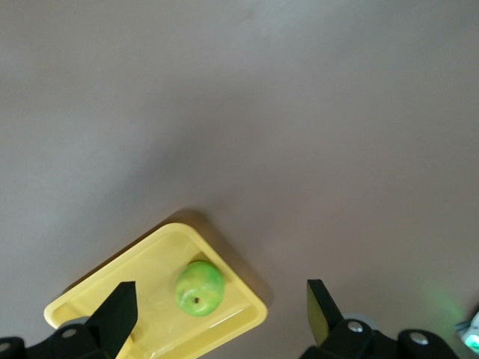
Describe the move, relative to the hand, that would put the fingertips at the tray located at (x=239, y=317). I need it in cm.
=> 1.2 centimetres right, 24.9 centimetres down and 36.7 centimetres forward to reach the tray located at (x=239, y=317).
